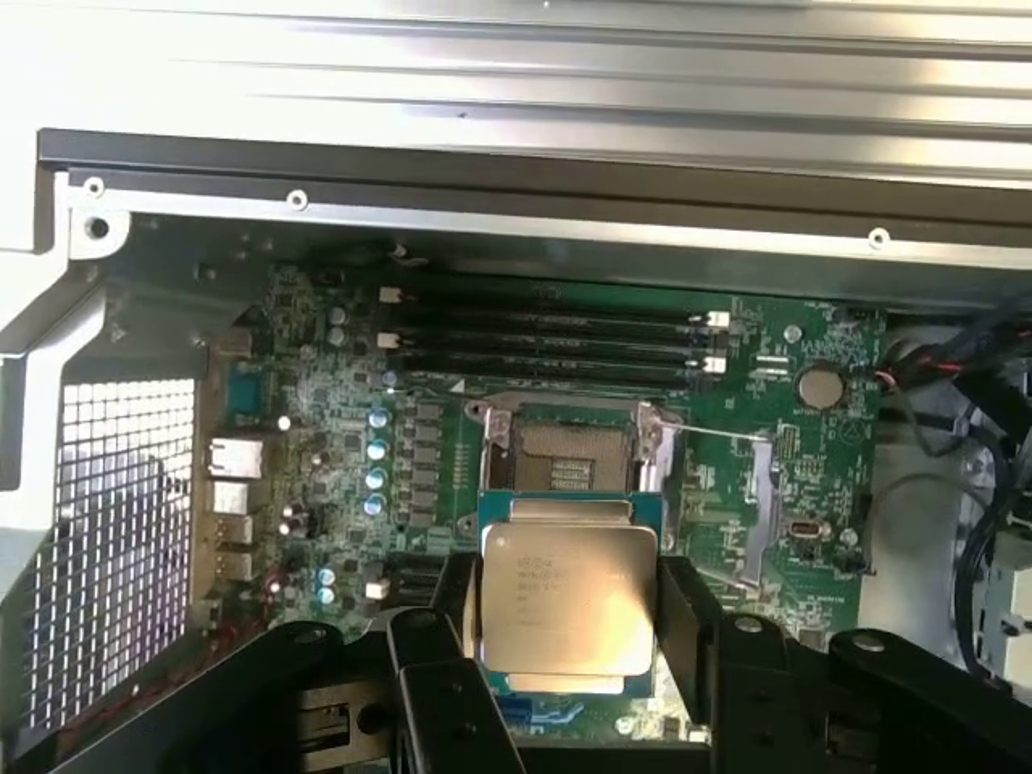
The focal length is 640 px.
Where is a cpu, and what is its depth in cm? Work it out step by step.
Location: (568, 602)
Edge pixels: (559, 694), (567, 493)
Size in pixels = √((567 − 559)² + (694 − 493)²) = 201 px
Actual size ≈ 4.5 cm
Distance from the camera = focal length × actual size / size in pixels = 640 × 4.5 / 201 = 14.3 cm
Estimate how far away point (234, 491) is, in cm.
28.3
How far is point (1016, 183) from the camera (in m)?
0.148
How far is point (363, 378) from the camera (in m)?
0.307
